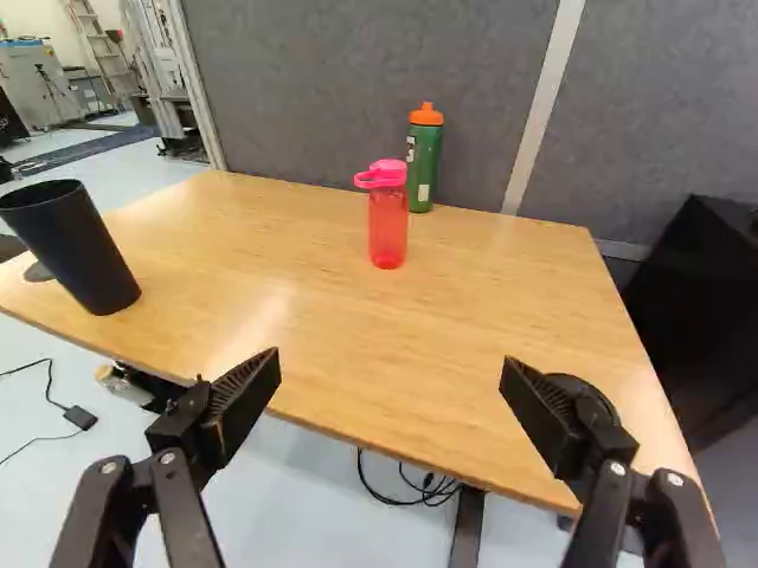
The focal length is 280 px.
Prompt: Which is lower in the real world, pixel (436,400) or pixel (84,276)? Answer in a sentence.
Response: The one that's lower is pixel (436,400).

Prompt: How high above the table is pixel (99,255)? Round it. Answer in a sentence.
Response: Relative to the table, the height of pixel (99,255) is 0.09 meters.

